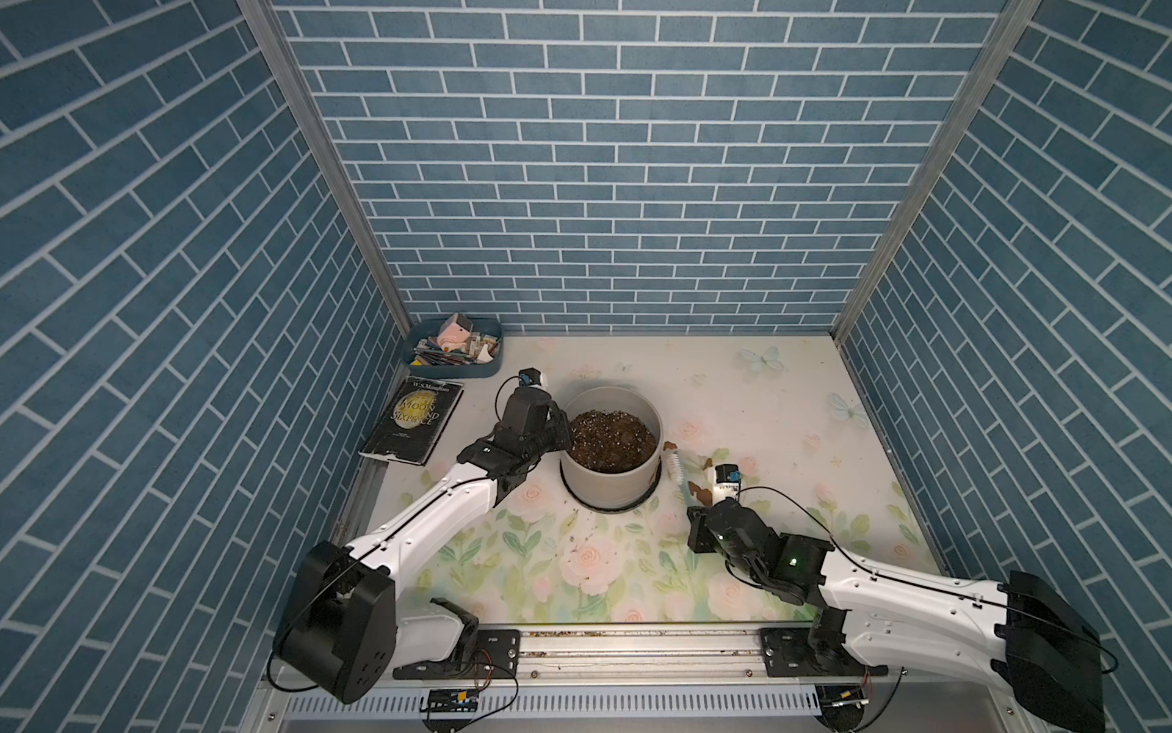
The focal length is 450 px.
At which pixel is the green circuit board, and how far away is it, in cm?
(448, 701), 73.4 cm
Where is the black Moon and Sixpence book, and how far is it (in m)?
(410, 428), 1.026 m
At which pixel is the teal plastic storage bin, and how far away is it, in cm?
(433, 349), 116.4 cm
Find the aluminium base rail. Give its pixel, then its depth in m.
(520, 678), 0.744 m
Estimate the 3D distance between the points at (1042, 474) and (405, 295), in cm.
133.4
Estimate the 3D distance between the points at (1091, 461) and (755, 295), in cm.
69.8
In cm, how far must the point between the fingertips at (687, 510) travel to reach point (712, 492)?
10.3
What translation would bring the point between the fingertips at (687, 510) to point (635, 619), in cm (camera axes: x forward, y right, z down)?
-4.7, -10.0, 17.6
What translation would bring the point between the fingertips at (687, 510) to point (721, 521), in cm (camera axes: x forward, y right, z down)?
-20.3, 1.3, -4.6
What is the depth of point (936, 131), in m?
0.86
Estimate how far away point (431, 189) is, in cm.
95.1
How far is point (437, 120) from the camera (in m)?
0.85
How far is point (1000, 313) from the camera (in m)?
0.76
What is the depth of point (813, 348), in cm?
122.4
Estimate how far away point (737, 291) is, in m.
1.16
